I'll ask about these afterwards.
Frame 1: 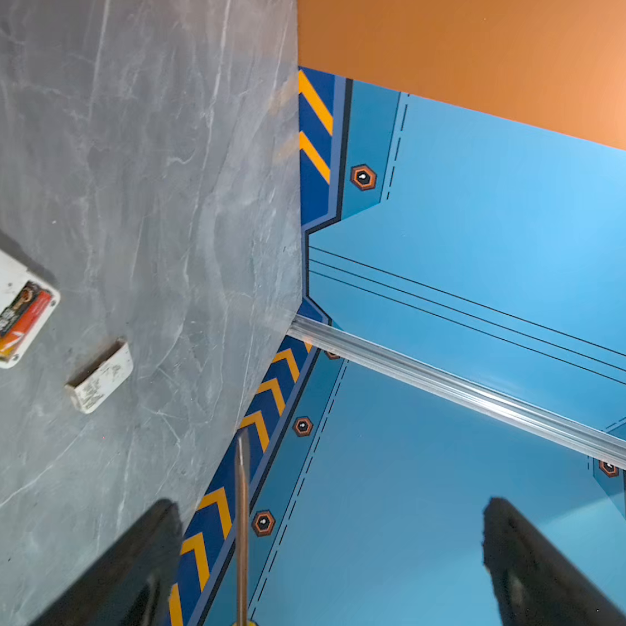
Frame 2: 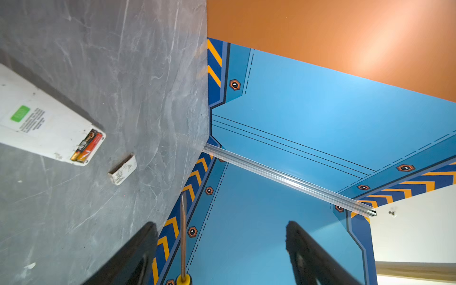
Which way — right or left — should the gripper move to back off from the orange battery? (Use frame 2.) right
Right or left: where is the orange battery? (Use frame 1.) left
